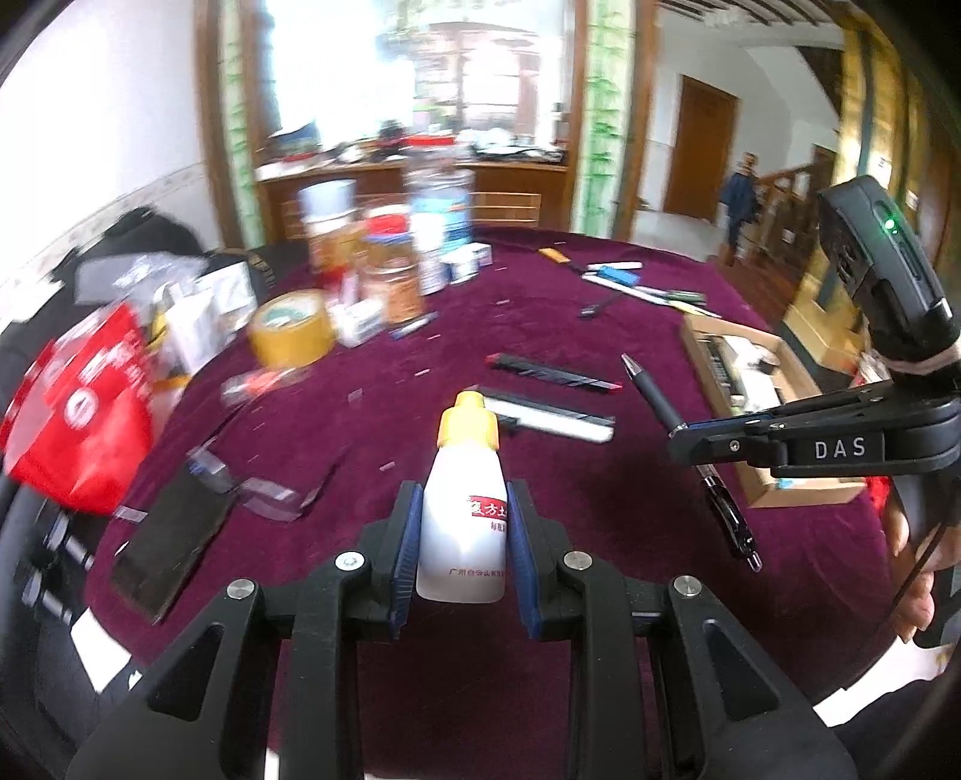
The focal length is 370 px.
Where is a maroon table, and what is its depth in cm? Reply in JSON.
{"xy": [602, 312], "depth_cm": 51.6}
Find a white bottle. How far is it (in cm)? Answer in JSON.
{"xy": [460, 529], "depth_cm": 10.0}
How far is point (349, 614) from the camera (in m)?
0.062
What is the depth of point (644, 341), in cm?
46.5
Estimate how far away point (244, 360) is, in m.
0.404
